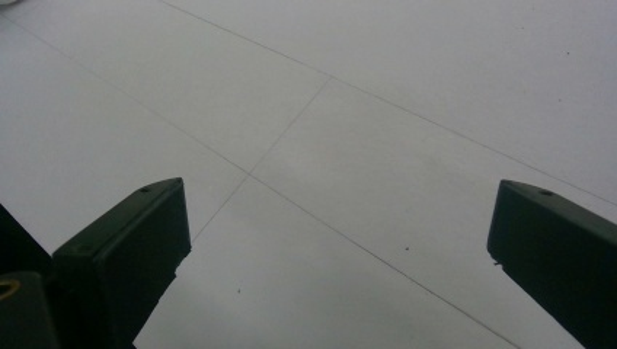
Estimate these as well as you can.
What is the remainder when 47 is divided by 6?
The remainder is 5
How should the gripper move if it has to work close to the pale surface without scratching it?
Slowly, without dragging its jaws
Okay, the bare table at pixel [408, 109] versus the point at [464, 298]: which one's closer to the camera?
point at [464, 298]
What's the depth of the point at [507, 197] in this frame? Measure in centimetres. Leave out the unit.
8.9
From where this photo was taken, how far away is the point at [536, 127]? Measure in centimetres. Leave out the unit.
19.0
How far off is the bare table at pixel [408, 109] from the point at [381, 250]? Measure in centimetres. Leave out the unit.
9.5
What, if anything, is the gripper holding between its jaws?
The gripper isn't holding anything.
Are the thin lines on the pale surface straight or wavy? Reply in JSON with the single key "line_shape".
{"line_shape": "straight"}
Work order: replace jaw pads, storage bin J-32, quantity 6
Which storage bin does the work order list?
The work order lists storage bin J-32.
